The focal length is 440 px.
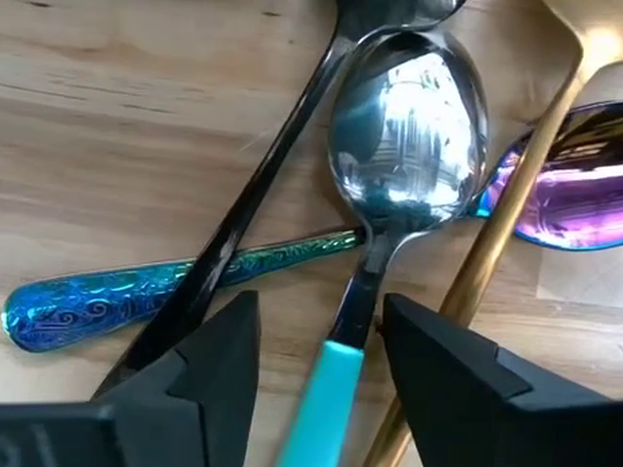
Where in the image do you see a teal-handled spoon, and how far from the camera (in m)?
(386, 181), 0.101 m

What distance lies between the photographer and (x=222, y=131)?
0.11 metres

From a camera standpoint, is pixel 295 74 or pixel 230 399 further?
pixel 295 74

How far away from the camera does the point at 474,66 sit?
4.29 inches

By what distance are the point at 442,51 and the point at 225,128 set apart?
2.18 inches

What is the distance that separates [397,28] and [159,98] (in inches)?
2.39

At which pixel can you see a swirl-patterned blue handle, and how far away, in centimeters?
(171, 284), 10.4 centimeters

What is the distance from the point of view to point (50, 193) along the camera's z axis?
103 millimetres

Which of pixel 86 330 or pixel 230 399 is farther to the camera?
pixel 86 330

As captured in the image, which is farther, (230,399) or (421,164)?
(421,164)

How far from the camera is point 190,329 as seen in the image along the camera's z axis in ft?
0.34

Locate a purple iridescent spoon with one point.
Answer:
(614, 187)

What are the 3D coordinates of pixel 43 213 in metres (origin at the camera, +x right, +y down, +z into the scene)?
(-0.066, -0.005, 0.103)

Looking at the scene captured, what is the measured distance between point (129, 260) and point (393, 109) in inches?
2.88

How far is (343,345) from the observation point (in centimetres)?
10.3

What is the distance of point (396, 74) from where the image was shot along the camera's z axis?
10.3 centimetres

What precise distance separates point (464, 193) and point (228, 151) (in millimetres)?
58

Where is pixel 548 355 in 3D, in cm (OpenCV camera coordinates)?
(6.3, 3.3, 12.0)

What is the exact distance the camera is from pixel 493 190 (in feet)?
0.36

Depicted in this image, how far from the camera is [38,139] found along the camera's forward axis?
10.3 cm

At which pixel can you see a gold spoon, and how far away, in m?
(536,155), 0.105 m
